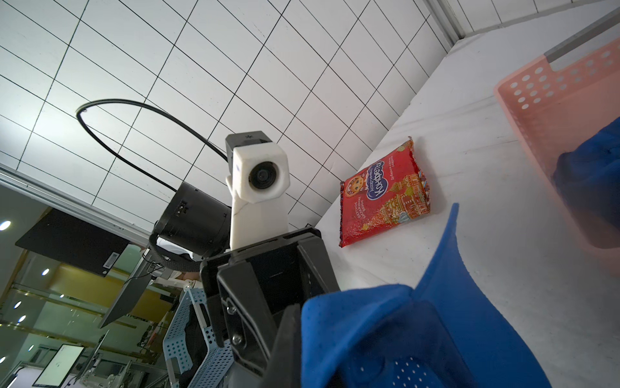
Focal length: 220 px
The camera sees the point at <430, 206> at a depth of 446 millimetres.
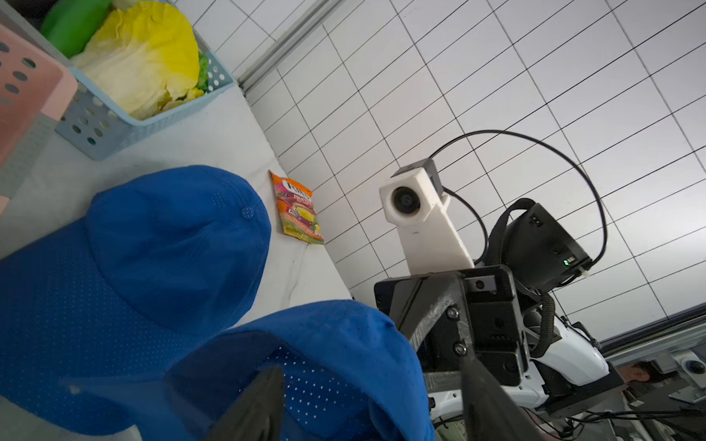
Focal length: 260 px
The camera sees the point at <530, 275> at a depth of 216 millimetres.
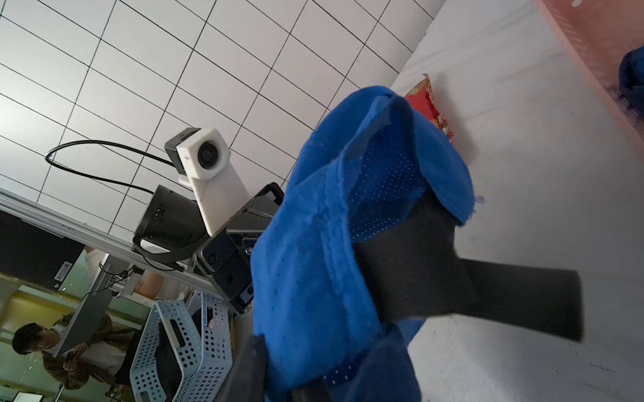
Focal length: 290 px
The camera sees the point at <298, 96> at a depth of 691 millimetres.
